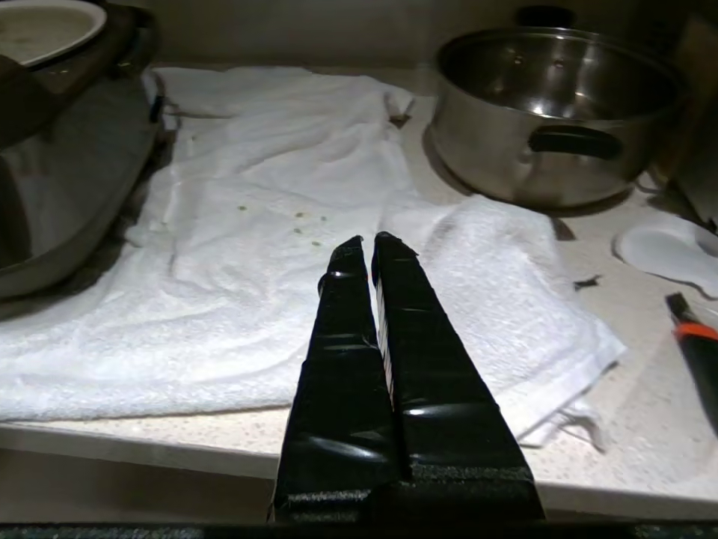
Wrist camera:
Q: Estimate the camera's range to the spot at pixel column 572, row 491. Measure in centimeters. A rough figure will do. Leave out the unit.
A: 30
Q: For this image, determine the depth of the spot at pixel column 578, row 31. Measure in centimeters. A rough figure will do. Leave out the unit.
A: 58
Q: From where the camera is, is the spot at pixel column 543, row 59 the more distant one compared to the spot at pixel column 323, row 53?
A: No
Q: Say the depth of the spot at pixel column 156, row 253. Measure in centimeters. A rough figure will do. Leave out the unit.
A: 43
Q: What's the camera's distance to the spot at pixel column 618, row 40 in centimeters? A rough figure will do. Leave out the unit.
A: 56
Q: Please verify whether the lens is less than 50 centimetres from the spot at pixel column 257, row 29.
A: No
